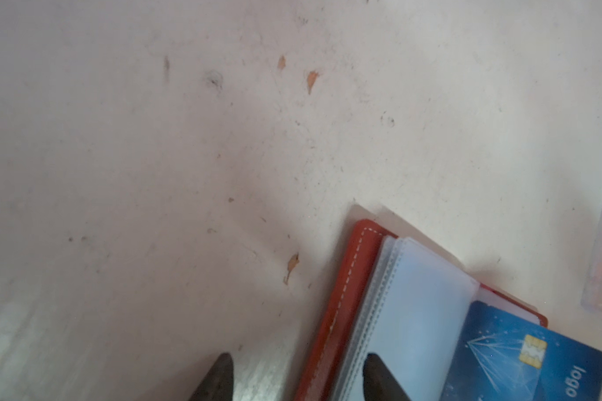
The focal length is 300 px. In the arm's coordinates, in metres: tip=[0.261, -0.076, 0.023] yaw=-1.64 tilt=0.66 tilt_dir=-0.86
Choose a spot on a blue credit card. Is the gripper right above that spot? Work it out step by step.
Blue credit card: pixel (523, 371)
Spot straight below the gripper: (279, 353)
Offset right in the image ≈ 0.097 m
Offset up in the image ≈ -0.016 m
Image right, in the arm's axes = (cos(yaw), sin(yaw)) = (cos(-1.64), sin(-1.64)) = (-0.069, -0.998)
Image up, in the arm's axes = (-sin(yaw), cos(yaw)) = (0.998, -0.069)
Move = offset right × image right + offset up × image up = 0.097 × (-0.069, -0.998) + (-0.016) × (0.998, -0.069) = (-0.023, -0.096) m
Goal = tip + move = (0.261, -0.076) + (-0.023, -0.096) = (0.238, -0.172) m
Length of the move = √((-0.023)² + (-0.096)²) = 0.099 m
Lined up (within 0.02 m)? 0.099 ≥ 0.02, so no
